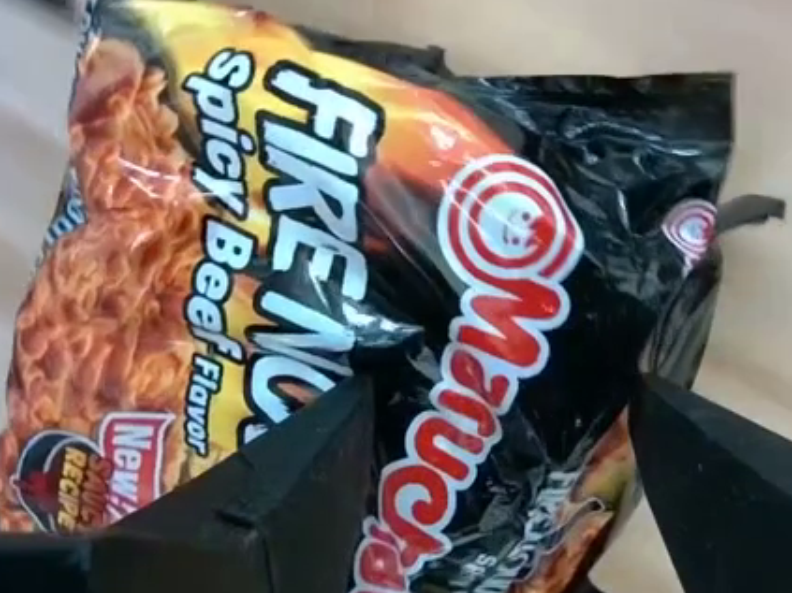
How far away does the packet at x=343, y=210 sit from the point where this was shot (m)? Reply in plain English. -> 0.095 m, roughly.
In which direction and by how much should the end effector translate sideways to align with the packet at x=343, y=210 (m)? Reply in plain English. -> Maybe 0.029 m to the left.
For pointing straight at the packet at x=343, y=210, is the needed shift up or down in the camera frame? Reply in plain English. -> I'd say up.
